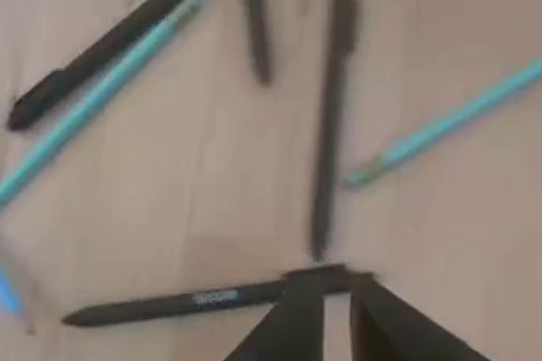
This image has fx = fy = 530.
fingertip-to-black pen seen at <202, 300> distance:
5.3in.
